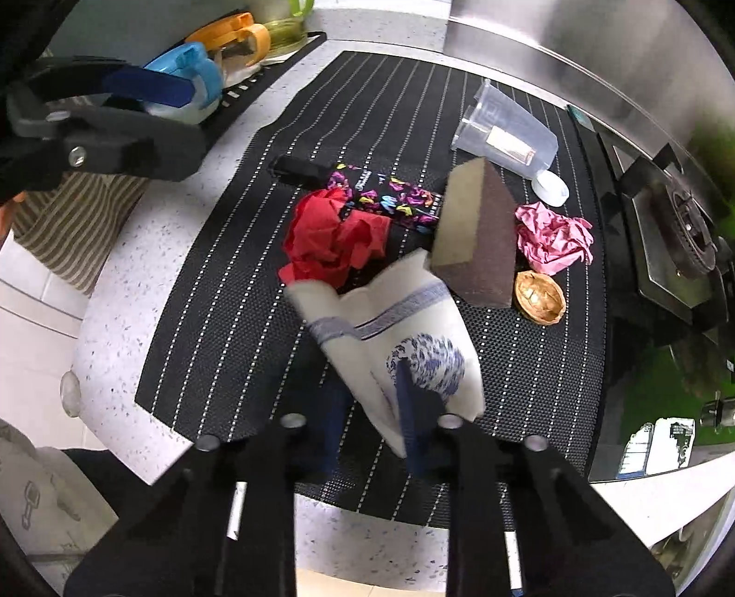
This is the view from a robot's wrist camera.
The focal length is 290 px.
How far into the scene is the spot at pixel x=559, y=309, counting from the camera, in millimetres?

The camera is 142 millimetres from the spot at pixel x=559, y=309.

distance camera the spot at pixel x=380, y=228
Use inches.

About 6.0 inches from the camera.

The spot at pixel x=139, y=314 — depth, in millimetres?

Close to 158 millimetres.

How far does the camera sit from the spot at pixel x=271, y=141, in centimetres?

The camera is 19.9 centimetres from the spot at pixel x=271, y=141.

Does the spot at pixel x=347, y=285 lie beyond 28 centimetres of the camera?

No

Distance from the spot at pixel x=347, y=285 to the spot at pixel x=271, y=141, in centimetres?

roughly 14.5 centimetres

